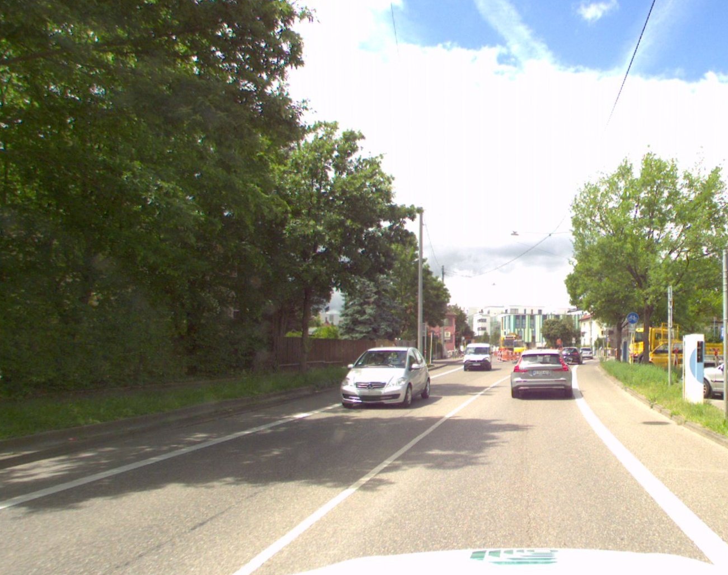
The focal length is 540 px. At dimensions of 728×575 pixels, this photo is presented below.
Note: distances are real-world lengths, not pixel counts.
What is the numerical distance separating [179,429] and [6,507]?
538 centimetres

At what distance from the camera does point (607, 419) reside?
33.2ft

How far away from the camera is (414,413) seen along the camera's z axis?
12.9 metres

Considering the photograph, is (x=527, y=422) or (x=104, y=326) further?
(x=104, y=326)

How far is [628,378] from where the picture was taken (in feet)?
54.6

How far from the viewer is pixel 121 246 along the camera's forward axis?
16.5 m

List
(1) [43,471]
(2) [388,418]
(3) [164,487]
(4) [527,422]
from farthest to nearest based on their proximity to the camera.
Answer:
(2) [388,418] → (4) [527,422] → (1) [43,471] → (3) [164,487]

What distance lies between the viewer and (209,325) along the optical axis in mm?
21606

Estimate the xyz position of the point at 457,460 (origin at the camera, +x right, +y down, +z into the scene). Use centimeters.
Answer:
(127, 230, 710)

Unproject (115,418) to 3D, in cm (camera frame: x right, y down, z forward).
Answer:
(-427, 241, 1117)

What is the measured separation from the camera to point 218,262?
72.3 feet

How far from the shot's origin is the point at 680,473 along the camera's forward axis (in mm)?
5532

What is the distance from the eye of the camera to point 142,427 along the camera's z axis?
36.8 ft

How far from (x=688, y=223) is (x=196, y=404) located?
793 inches

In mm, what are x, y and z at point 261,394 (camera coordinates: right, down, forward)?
(-2606, 2939, 15949)

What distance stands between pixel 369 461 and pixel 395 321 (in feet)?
127

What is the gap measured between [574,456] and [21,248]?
1519cm

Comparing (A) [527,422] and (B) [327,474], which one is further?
(A) [527,422]

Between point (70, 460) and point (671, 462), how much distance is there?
8420 mm

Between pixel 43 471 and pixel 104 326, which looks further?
pixel 104 326

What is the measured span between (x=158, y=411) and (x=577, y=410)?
889 centimetres

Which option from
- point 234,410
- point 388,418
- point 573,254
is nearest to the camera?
point 388,418

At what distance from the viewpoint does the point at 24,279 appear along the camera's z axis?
51.4 ft
